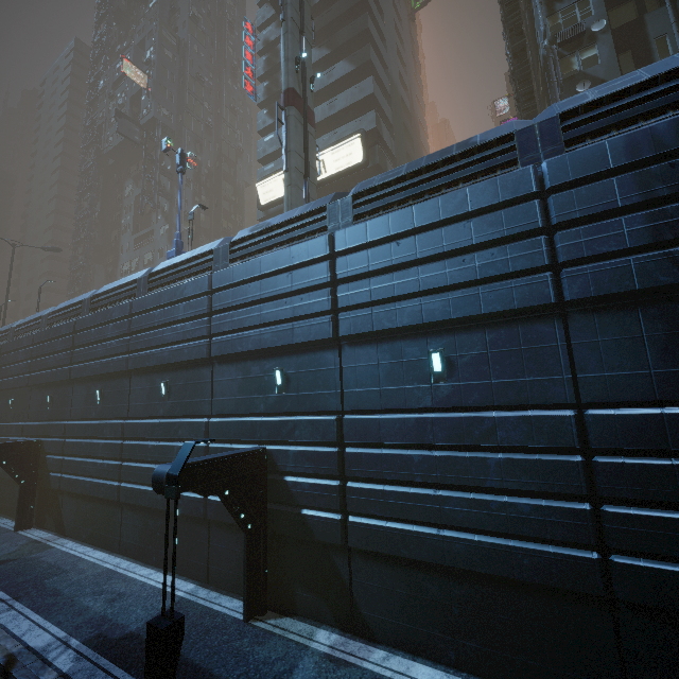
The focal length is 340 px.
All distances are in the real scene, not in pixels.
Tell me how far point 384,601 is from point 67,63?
105 metres

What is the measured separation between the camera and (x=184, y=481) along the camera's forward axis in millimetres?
8797

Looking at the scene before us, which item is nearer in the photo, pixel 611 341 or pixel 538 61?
pixel 611 341

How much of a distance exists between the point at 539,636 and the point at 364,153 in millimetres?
26553

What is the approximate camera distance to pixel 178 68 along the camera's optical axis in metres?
46.2

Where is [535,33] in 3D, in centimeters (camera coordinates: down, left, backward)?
(-1898, -1213, -2105)

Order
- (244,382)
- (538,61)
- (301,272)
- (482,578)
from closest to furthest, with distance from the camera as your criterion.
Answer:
(482,578) → (301,272) → (244,382) → (538,61)

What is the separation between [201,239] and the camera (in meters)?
45.9

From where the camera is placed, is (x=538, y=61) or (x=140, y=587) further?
(x=538, y=61)

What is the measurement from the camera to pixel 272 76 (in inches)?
1256

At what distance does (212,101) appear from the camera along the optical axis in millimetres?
50938

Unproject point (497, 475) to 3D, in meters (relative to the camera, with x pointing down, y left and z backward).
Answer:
(3.17, -3.66, -7.89)

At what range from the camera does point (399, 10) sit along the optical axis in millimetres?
36906

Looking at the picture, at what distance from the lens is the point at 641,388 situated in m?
6.96

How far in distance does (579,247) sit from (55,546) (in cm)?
2453

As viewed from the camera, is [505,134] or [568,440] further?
[505,134]

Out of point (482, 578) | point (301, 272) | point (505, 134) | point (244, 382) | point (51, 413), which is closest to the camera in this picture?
point (482, 578)

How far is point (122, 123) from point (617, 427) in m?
54.3

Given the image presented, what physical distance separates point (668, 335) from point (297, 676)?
11.2 metres

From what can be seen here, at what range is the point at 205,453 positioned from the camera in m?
13.1

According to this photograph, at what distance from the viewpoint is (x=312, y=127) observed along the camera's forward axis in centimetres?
1855

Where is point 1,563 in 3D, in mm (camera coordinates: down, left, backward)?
(9893, 14899, -14969)

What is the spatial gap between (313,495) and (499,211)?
31.2 feet
